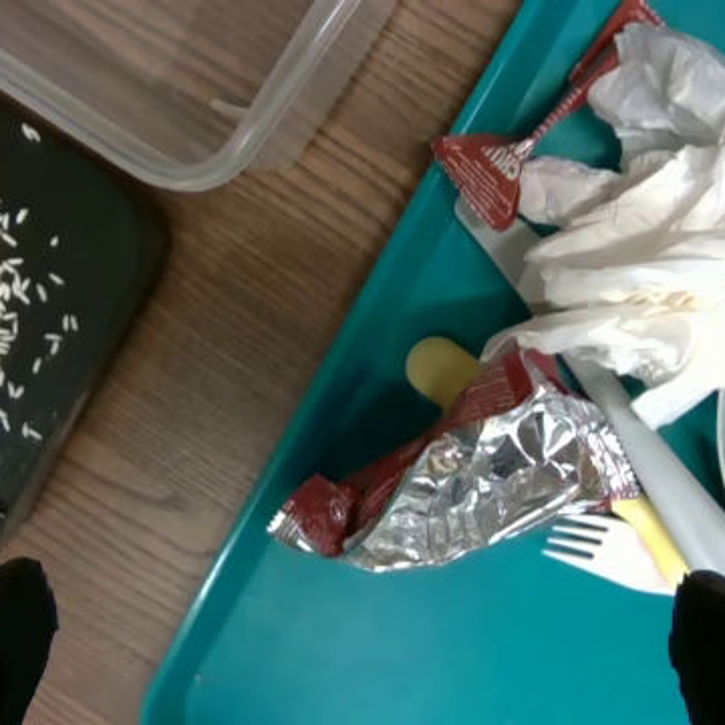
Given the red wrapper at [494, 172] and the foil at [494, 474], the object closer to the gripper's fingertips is the foil.
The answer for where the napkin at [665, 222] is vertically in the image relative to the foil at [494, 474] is up.
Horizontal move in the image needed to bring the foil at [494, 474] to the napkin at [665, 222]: right.
